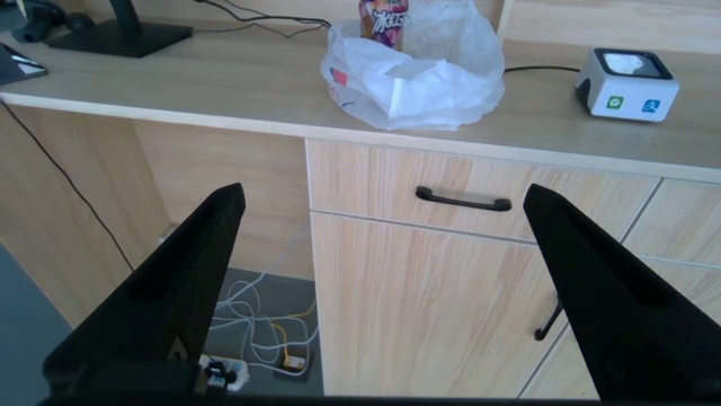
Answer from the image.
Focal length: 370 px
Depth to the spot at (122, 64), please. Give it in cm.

59.2 cm

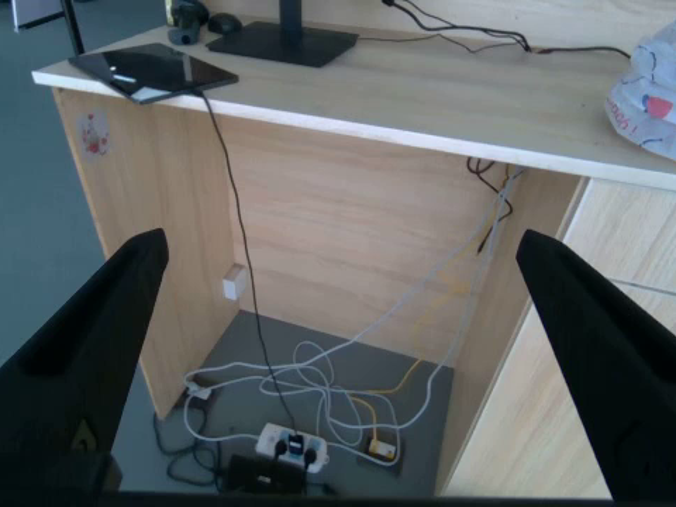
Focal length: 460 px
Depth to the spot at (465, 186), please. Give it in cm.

97.0 cm

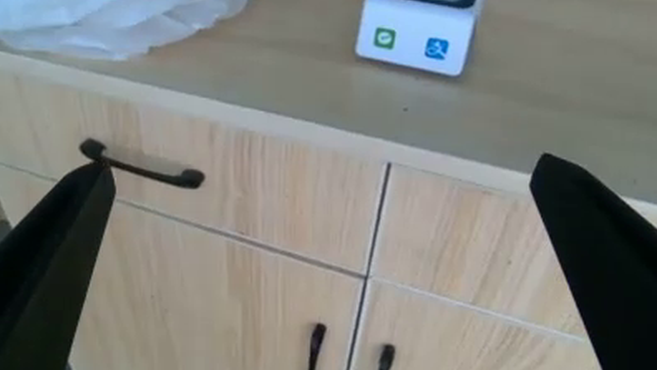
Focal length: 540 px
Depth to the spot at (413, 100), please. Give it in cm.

42.8 cm

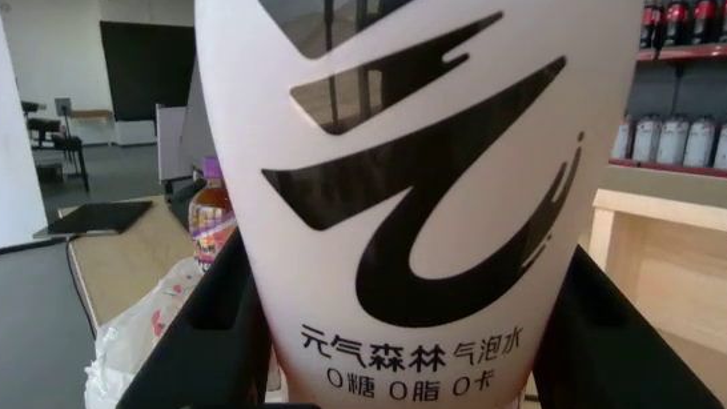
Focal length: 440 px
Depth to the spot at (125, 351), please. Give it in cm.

31.5 cm

